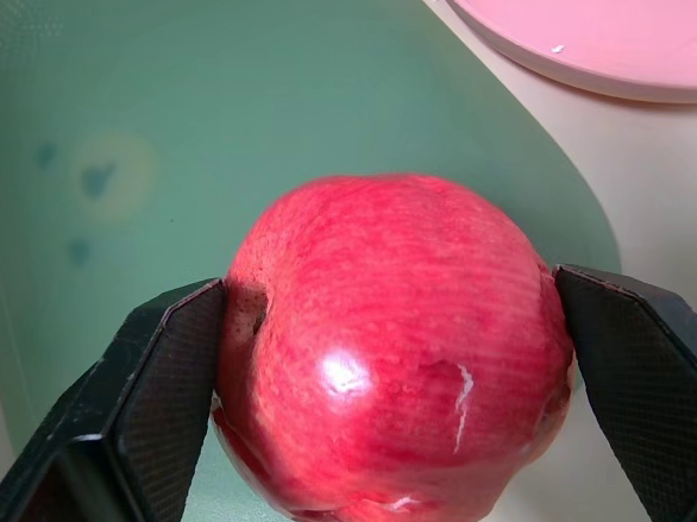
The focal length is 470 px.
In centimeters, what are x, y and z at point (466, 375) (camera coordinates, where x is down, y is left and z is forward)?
(1.7, -1.7, 6.9)

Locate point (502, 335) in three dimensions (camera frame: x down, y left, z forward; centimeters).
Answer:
(1.2, -2.4, 7.3)

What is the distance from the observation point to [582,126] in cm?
18.1

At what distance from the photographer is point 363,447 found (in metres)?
0.066

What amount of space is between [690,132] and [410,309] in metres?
0.166

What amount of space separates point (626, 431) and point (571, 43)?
0.544 feet

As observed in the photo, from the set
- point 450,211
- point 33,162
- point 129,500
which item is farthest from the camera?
point 33,162

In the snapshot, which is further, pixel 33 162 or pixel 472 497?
pixel 33 162

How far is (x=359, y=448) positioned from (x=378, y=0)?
0.699 ft

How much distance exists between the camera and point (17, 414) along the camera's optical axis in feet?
0.549

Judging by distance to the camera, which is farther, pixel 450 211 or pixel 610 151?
pixel 610 151

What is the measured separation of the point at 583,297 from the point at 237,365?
0.064m

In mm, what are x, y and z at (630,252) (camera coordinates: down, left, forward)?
(-3, -97, 160)

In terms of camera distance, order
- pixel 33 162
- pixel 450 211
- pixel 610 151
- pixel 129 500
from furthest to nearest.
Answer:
pixel 33 162 > pixel 610 151 > pixel 450 211 > pixel 129 500

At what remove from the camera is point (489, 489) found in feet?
0.245

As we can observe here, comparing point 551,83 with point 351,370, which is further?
point 551,83

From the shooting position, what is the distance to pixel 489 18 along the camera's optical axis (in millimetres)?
199

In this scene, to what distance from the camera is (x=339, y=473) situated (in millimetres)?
68

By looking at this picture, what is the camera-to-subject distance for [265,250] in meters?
0.093

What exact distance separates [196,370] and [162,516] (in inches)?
0.87

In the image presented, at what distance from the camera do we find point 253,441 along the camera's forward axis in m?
0.077

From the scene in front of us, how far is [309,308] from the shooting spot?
0.244ft

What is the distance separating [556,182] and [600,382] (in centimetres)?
10.8
